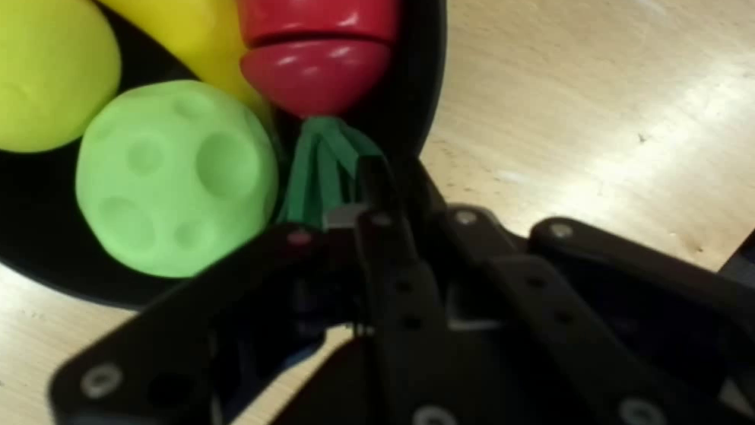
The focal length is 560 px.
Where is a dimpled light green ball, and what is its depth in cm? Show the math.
Pixel: (177, 163)
Opposite edges: (90, 227), (258, 120)
Size in pixels = √((258 - 90)² + (227 - 120)²) = 199 px
Actual size ≈ 6.1 cm
Depth = focal length · actual size / size in pixels = 560 · 6.1 / 199 = 17.2 cm
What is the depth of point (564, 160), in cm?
23.0
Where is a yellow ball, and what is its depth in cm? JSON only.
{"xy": [15, 56], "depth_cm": 15.8}
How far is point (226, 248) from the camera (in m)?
0.169
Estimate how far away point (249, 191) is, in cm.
17.0
